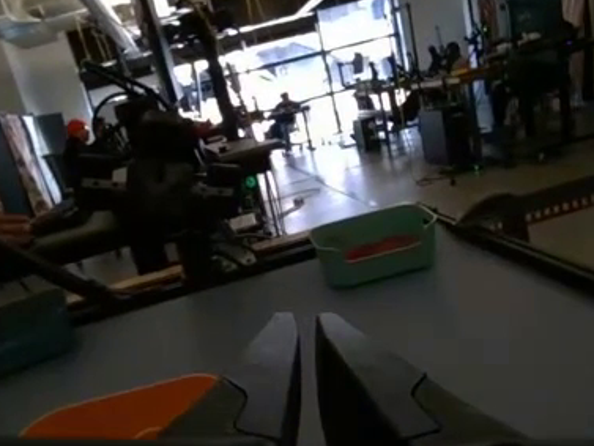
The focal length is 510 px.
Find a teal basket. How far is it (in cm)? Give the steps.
Pixel: (399, 245)
Edges: (319, 259), (433, 231)
Size in the image = √((433 − 319)² + (259 − 231)²) = 117 px
Real size ≈ 14.7 cm
Depth = focal length × real size ÷ size in the image = 510 × 14.7 ÷ 117 = 64.1 cm
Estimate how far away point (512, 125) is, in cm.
439.7
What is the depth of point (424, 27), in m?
4.900
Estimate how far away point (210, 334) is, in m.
0.614
